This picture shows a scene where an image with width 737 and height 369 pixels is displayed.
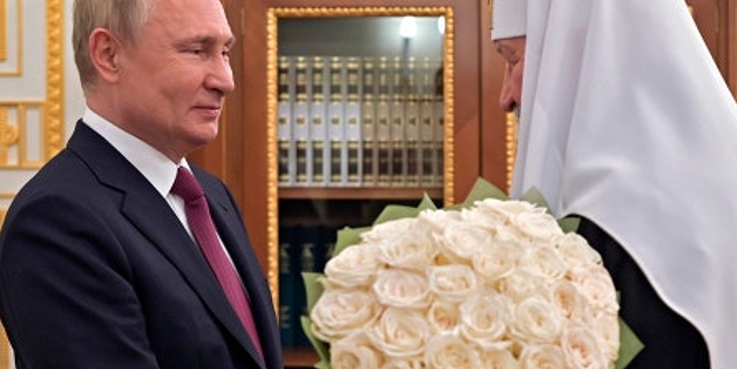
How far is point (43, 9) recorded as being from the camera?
137 inches

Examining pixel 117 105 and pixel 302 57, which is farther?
pixel 302 57

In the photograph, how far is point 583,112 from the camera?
1.49 meters

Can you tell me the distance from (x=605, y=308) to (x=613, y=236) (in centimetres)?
14

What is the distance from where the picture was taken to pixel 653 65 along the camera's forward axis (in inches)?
59.3

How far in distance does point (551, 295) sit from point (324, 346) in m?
0.23

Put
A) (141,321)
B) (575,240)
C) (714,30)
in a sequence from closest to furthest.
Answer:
(575,240) < (141,321) < (714,30)

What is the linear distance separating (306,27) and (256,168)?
0.40 meters

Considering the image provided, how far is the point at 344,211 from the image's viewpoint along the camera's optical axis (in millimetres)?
3639

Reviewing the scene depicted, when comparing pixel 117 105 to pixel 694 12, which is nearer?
pixel 117 105

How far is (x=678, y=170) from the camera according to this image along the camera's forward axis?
1.45 m

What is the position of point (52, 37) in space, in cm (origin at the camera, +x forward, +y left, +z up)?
(347, 81, 38)

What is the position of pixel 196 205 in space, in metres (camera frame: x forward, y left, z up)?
(2.03, 0.26, -0.03)

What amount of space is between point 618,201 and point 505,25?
363 mm

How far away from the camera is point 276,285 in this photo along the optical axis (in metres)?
3.60

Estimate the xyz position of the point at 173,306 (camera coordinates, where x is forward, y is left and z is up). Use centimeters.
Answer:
(180, 26, -16)

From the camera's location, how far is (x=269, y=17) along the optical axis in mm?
3574

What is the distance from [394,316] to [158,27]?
2.82ft

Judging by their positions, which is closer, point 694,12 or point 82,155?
point 82,155

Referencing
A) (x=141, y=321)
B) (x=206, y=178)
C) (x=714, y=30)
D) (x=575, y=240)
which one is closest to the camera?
(x=575, y=240)

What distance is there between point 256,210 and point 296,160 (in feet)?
0.57

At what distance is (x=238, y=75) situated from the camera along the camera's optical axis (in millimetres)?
3572

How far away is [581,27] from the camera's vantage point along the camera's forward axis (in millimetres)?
1570
